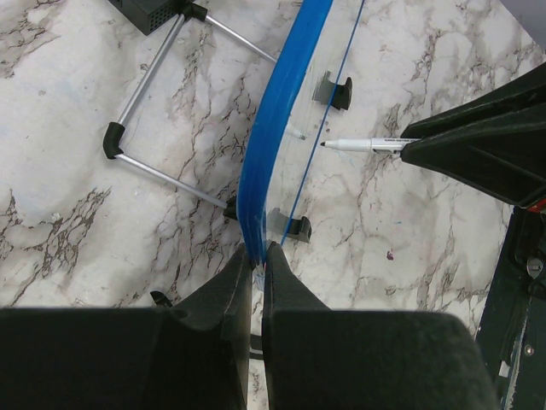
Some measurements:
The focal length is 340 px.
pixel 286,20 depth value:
32.6 cm
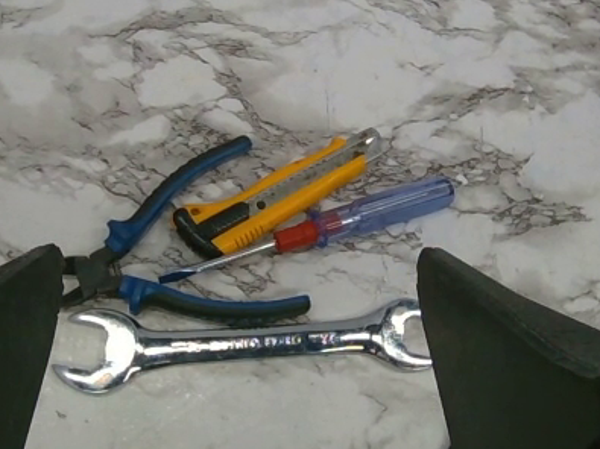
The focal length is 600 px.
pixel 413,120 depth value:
41.5 cm
